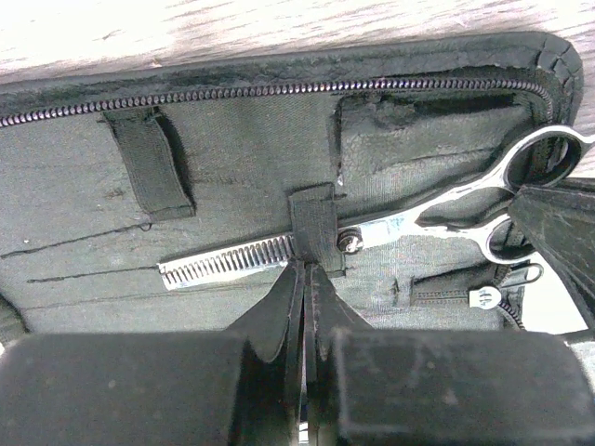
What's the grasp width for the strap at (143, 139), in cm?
around 1.8 cm
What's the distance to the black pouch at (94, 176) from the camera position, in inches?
around 4.9 in
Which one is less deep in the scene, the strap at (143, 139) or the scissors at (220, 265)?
the strap
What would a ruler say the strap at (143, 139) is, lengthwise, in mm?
around 38 mm
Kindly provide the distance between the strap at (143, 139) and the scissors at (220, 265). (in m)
around 0.053 m
